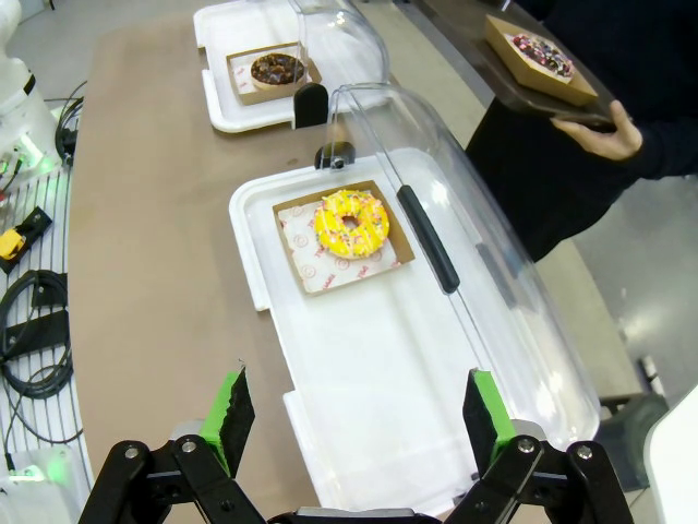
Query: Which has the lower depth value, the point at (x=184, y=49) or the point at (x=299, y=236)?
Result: the point at (x=299, y=236)
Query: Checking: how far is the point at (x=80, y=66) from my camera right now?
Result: approx. 1.670 meters
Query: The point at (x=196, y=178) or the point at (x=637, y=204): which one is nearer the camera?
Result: the point at (x=196, y=178)
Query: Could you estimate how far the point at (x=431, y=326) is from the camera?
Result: approx. 0.469 meters
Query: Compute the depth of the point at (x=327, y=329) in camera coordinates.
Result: approx. 0.455 meters
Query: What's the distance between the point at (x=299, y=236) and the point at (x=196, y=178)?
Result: approx. 0.186 meters
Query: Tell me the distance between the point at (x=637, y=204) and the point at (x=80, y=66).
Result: approx. 3.369 meters
